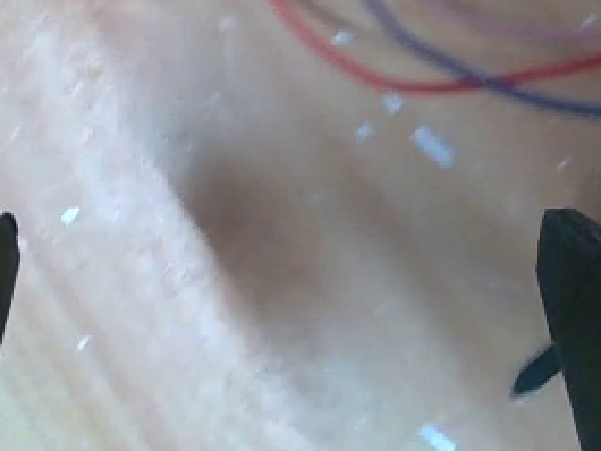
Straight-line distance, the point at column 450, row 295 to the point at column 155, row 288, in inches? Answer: It comes to 2.4 in.
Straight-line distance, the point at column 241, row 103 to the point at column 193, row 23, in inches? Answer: It comes to 0.7 in.
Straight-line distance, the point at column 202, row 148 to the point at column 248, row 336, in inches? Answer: It comes to 1.5 in.
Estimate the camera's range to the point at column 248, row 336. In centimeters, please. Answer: It's roughly 18.3 cm from the lens.
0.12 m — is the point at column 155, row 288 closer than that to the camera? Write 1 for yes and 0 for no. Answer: 0
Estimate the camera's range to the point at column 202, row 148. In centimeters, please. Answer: Estimated at 17.8 cm.
